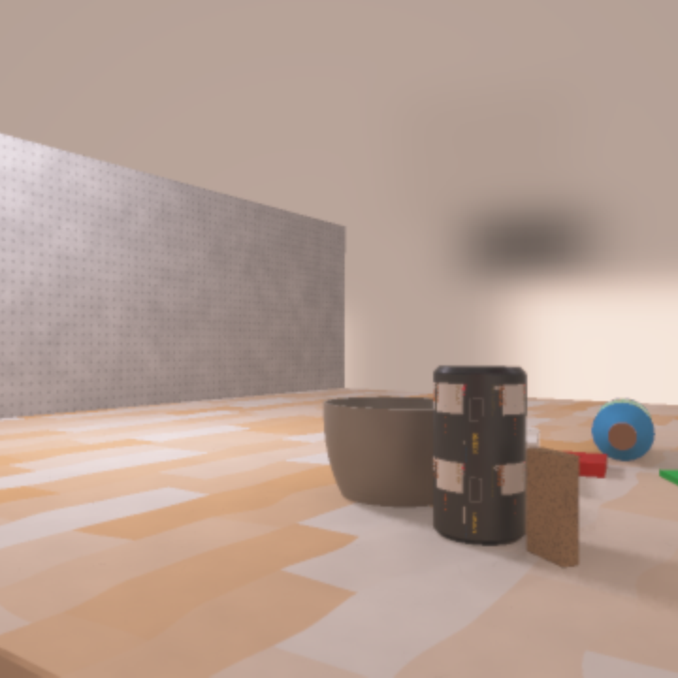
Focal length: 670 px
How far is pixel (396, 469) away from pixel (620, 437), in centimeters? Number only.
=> 34.9
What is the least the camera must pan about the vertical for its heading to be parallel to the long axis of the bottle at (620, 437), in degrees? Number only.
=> 23
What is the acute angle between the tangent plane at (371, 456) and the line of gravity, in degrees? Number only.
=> 10
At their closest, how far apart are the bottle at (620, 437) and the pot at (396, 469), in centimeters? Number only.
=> 23.6
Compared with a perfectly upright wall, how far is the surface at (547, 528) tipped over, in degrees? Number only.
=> 0
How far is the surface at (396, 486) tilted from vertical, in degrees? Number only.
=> 20
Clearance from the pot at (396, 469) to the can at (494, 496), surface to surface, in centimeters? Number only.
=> 3.6
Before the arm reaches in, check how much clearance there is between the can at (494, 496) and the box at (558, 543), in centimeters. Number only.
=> 1.3
